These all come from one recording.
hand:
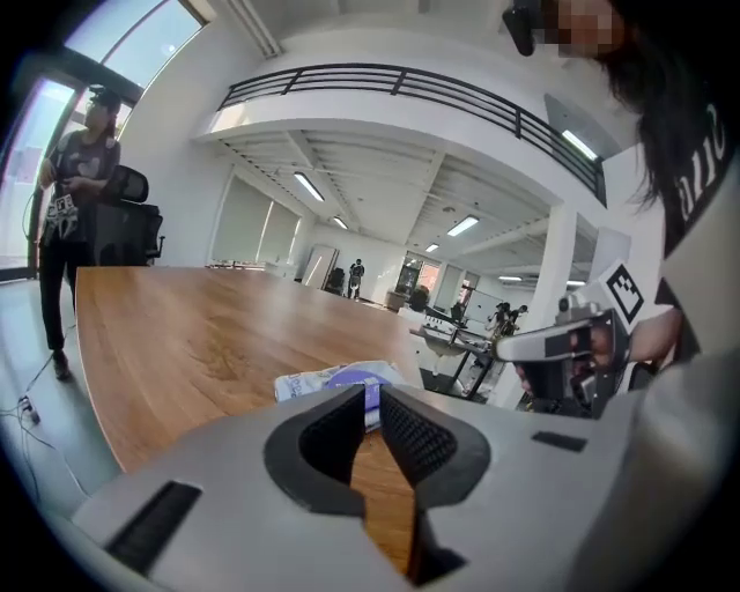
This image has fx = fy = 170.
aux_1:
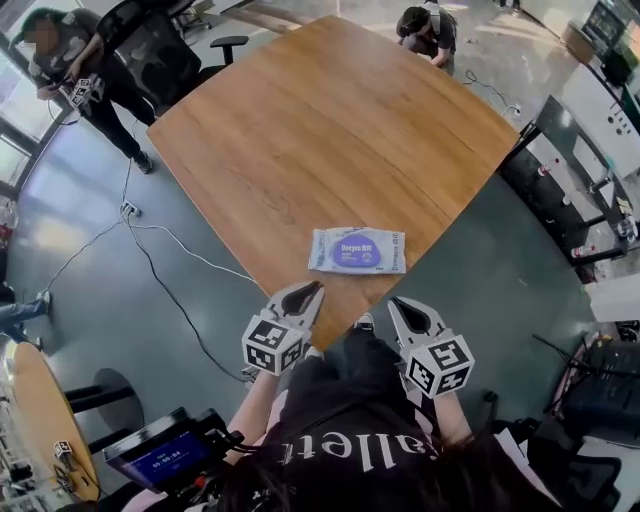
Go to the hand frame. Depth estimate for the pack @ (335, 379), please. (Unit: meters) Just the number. 0.23
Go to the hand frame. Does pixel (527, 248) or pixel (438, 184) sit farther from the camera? pixel (527, 248)
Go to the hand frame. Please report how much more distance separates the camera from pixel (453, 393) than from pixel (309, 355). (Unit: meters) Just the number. 1.26
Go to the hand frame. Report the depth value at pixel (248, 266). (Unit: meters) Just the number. 4.02
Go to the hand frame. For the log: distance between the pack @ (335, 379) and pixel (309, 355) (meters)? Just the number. 0.12
